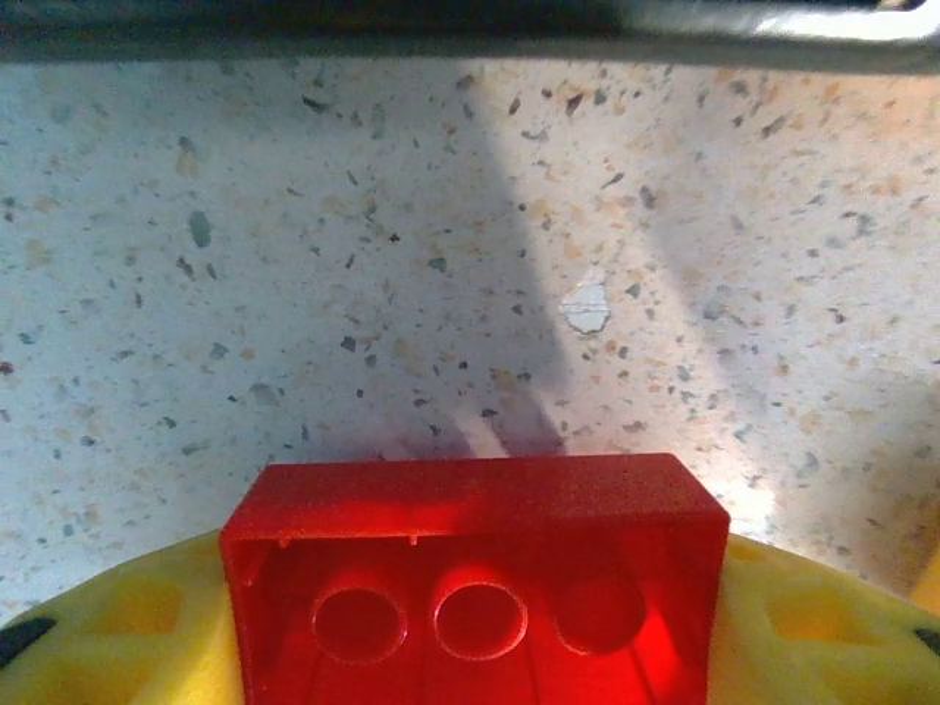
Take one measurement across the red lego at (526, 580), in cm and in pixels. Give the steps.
True span ≈ 6.4 cm
Endpoints: (228, 580), (718, 580)
Apparent span = 718 − 228 = 490 px
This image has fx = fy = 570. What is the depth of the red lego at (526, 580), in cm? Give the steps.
Depth = focal length × true span ÷ apparent span = 570 × 6.4 ÷ 490 = 7.4 cm
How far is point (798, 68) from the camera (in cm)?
8.7
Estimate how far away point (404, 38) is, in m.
0.085
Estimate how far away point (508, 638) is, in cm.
7.5
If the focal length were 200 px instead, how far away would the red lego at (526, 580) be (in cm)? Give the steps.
Depth = focal length × true span ÷ apparent span = 200 × 6.4 ÷ 490 = 2.6 cm
